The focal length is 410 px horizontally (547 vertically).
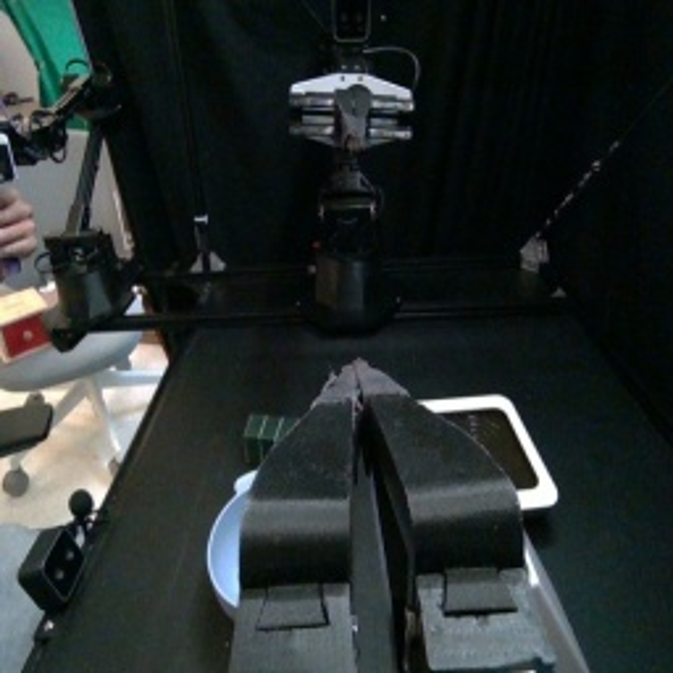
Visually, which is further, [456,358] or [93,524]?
[456,358]

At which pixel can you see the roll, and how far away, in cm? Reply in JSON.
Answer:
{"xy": [266, 424], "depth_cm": 51.6}

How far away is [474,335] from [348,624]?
67.4cm

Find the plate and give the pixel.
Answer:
(235, 550)

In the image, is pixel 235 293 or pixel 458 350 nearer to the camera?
pixel 458 350

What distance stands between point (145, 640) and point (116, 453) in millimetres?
1171

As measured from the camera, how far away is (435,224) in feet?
2.711

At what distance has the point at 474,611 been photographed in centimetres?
6.9

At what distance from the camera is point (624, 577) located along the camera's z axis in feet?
1.267

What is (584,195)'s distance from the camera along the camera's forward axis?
68.5cm

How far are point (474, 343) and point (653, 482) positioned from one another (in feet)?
0.921

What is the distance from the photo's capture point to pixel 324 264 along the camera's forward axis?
2.310ft

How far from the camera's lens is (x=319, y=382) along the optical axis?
0.624 metres

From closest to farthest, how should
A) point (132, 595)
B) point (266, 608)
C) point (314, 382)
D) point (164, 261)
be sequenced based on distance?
point (266, 608)
point (132, 595)
point (314, 382)
point (164, 261)

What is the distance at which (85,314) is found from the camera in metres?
0.724

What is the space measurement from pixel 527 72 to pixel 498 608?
0.798 meters

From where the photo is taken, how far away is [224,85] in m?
0.742

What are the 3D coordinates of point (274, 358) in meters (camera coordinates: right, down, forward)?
(-0.105, 0.030, 0.677)

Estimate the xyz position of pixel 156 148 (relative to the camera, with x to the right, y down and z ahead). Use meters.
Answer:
(-0.348, -0.266, 0.783)
